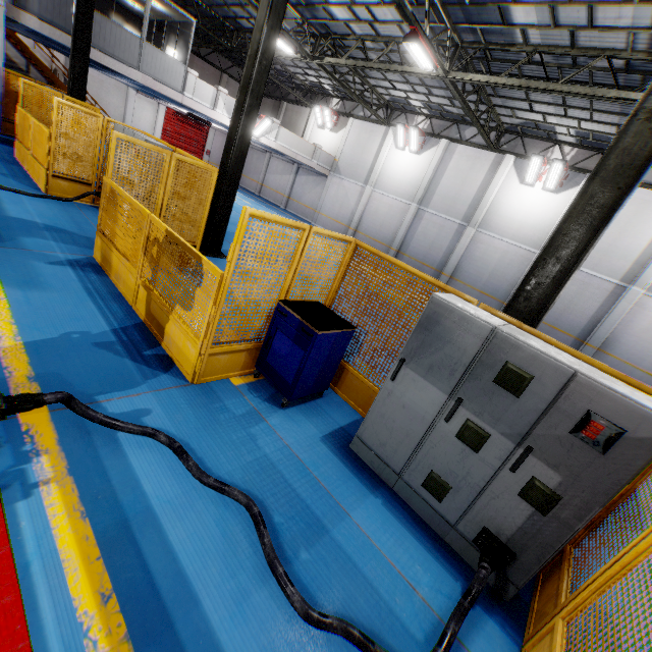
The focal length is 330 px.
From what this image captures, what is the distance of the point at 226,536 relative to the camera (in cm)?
263

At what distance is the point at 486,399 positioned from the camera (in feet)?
10.1

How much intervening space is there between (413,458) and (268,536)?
5.66 ft

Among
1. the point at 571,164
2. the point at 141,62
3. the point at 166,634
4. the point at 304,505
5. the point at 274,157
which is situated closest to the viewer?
the point at 166,634

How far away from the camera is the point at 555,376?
272 cm

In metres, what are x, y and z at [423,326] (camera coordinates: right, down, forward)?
(1.02, 0.01, 3.43)

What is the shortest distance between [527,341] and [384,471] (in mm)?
2135

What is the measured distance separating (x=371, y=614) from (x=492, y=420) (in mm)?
1889

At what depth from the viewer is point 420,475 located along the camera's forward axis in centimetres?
353

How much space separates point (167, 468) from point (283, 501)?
111 centimetres

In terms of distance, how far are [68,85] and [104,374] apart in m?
12.9

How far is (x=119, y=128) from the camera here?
8219mm

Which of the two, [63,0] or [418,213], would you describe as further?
[418,213]

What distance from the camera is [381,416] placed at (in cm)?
380

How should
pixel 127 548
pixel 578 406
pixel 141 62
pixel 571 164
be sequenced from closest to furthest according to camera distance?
pixel 127 548 < pixel 578 406 < pixel 141 62 < pixel 571 164

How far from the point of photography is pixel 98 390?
3.43m

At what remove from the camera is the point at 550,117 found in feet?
47.4

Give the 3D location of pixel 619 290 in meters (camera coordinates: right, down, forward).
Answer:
(13.57, -1.62, 15.05)

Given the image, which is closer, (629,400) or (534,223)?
(629,400)

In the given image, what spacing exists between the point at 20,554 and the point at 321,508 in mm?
2225

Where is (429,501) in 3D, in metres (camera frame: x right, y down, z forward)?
(1.10, 1.88, 3.48)

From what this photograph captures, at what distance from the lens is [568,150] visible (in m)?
16.0

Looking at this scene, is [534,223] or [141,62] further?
[534,223]
